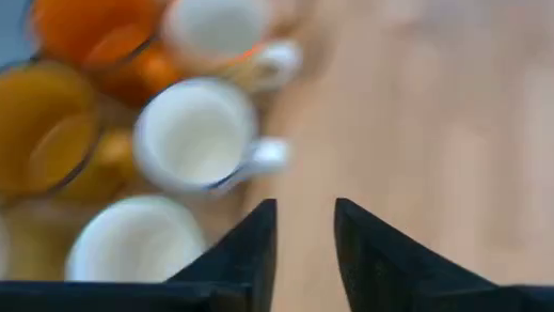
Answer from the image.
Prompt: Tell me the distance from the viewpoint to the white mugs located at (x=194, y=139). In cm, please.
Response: 24.8 centimetres.

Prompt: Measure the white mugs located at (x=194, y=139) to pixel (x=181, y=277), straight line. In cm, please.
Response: 19.5 centimetres.

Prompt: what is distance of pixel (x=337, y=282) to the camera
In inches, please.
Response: 13.1 inches.

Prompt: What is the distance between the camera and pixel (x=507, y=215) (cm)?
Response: 35.9 centimetres.

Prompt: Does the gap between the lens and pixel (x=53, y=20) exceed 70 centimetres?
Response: No.

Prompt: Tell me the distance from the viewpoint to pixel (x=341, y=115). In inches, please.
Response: 14.9 inches.

